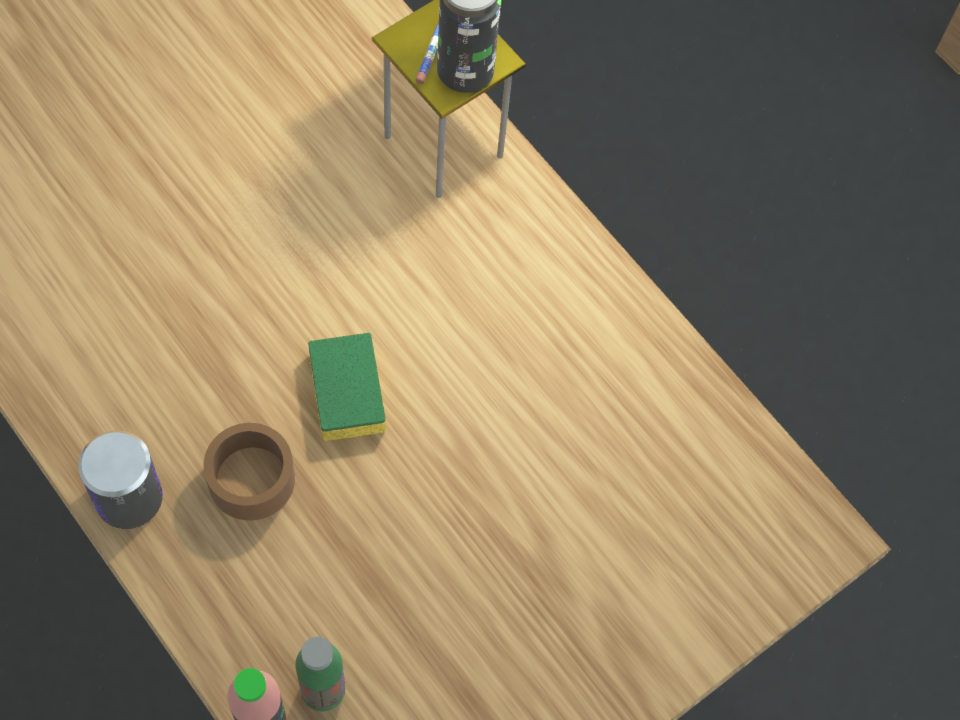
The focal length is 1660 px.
<question>Say how far the bottle seen at x=320, y=674 is from the pencil seen at x=428, y=58.</question>
<answer>Roughly 68 centimeters</answer>
<question>How distant is the can seen at x=121, y=479 from the spot at x=193, y=116?</question>
<answer>Roughly 53 centimeters</answer>
<question>So is the spot at x=112, y=446 further from the camera than 260 centimeters, would you say? Write 1 for yes and 0 for no.</question>
<answer>0</answer>
<question>I want to know how far the bottle seen at x=320, y=674 is from the camera.</question>
<answer>Roughly 162 centimeters</answer>
<question>If I'm looking through this camera, how far away is the can seen at x=121, y=479?</question>
<answer>Roughly 171 centimeters</answer>
<question>Which one's nearer, the pencil seen at x=428, y=58 or the spot at x=740, y=133?</question>
<answer>The pencil seen at x=428, y=58</answer>
<question>camera to the spot at x=373, y=360 distance pls</question>
<answer>Roughly 187 centimeters</answer>
<question>What distance is the spot at x=193, y=116 from the camera at?</question>
<answer>Roughly 203 centimeters</answer>
